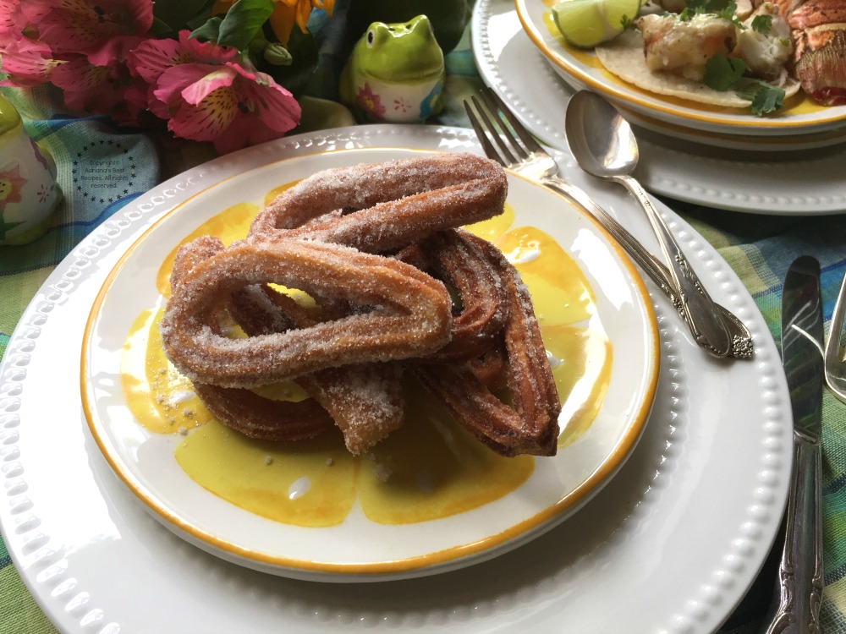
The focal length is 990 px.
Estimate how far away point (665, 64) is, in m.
0.47
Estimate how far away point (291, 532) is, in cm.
31.7
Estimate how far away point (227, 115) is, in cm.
43.4
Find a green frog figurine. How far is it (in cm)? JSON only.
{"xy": [395, 73], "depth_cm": 45.3}
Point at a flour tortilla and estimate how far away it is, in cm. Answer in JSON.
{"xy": [664, 83], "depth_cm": 47.2}
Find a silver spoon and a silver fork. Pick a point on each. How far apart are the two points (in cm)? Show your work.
Silver spoon: at (618, 164), depth ≈ 43.8 cm
Silver fork: at (546, 173), depth ≈ 43.9 cm
Gap across the image ≈ 3.2 cm
Depth gap = 43.9 - 43.8 = 0.1 cm
Total distance = √(gap across the image² + depth gap²) = √(3.2² + 0.1²) = 3.2 cm
